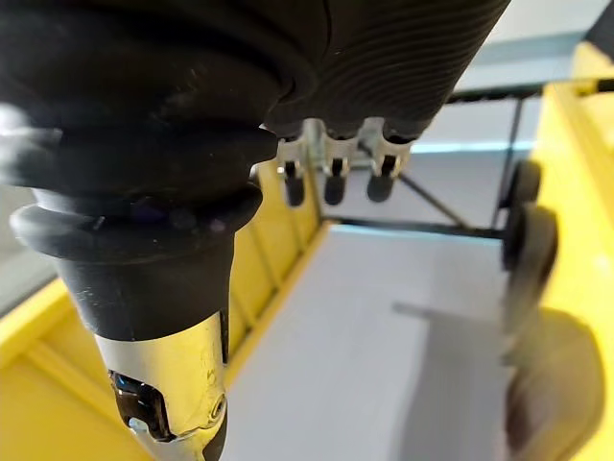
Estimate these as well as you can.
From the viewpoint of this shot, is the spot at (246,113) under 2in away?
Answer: Nope.
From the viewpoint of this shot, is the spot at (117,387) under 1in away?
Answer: Nope.
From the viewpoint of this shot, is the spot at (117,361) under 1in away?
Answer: Nope.
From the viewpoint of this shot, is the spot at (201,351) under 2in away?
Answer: Nope.
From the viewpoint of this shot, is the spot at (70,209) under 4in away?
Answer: Yep.
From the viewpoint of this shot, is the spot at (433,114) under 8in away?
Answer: Yep.
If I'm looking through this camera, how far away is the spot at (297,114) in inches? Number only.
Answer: 4.1
